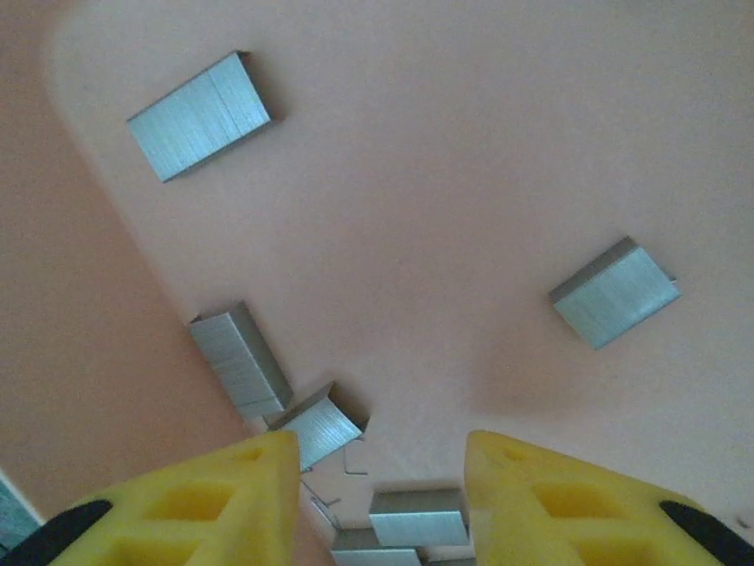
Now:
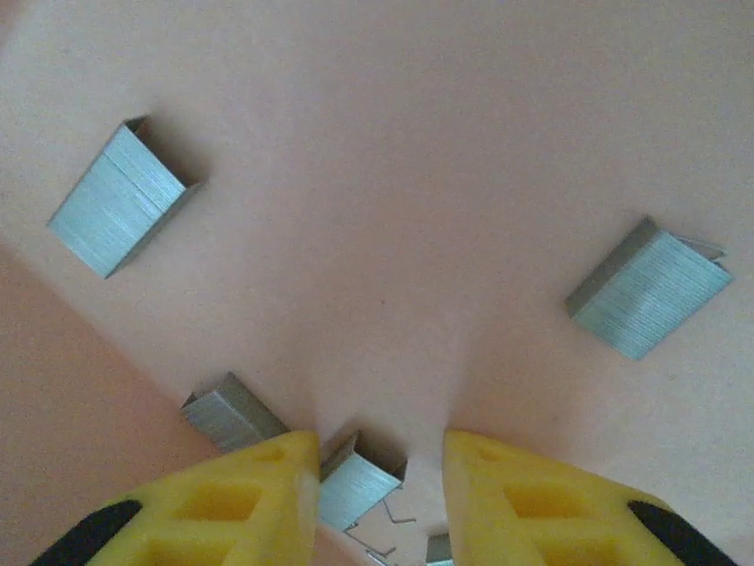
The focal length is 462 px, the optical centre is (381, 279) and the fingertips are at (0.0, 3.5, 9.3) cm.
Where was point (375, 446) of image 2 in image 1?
[350, 395]
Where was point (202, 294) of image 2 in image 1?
[242, 219]
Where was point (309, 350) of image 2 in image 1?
[321, 294]
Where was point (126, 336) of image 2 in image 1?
[157, 243]
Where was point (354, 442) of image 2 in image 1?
[330, 387]
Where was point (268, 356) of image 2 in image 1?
[281, 293]
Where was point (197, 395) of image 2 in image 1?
[206, 315]
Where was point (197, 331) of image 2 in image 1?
[225, 254]
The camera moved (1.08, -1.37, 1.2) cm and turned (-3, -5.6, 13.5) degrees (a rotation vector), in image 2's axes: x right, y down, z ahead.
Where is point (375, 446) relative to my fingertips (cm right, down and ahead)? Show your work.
In image 1: (350, 395)
Lens distortion: small
Corrected for the turn = (350, 395) rotated by (3, 5.6, -13.5) degrees = (420, 369)
Parallax in y = 369 - 446 = -77 px
Pixels from centre = 369 - 279 = 90 px
Depth = (focal length * move down - pixels from centre * move ahead) / parallax = (462 * (-1.37) - 90 * 1.2) / (-77) = (-632.94 - 108) / (-77) = -740.94 / (-77) = 9.6 cm
Right of the camera = (x - centre x) * depth / focal length = (375 - 381) * 9.6 / 462 = -0.1 cm
Down from the camera = (y - centre y) * depth / focal length = (446 - 279) * 9.6 / 462 = 3.5 cm
From the fingertips = (right, down, depth) - fingertips = (-0.1, 3.5, 9.6) - (0.0, 3.5, 9.3) = (-0.1, 0.0, 0.3) cm
Between the fingers? yes
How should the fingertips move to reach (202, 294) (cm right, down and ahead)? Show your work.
In image 1: (242, 219)
Lens distortion: small
Corrected for the turn = (242, 219) rotated by (3, 5.6, -13.5) degrees = (276, 225)
Parallax in x = 276 - 202 = 74 px
Pixels from centre = 276 - 381 = -105 px
Depth = (focal length * move right - pixels from centre * move ahead) / parallax = (462 * 1.08 - (-105) * 1.2) / 74 = (498.96 - (-126)) / 74 = 624.96 / 74 = 8.4 cm
Right of the camera = (x - centre x) * depth / focal length = (202 - 381) * 8.4 / 462 = -3.3 cm
Down from the camera = (y - centre y) * depth / focal length = (294 - 279) * 8.4 / 462 = 0.3 cm
From the fingertips = (right, down, depth) - fingertips = (-3.3, 0.3, 8.4) - (0.0, 3.5, 9.3) = (-3.3, -3.2, -0.9) cm
Between the fingers? no
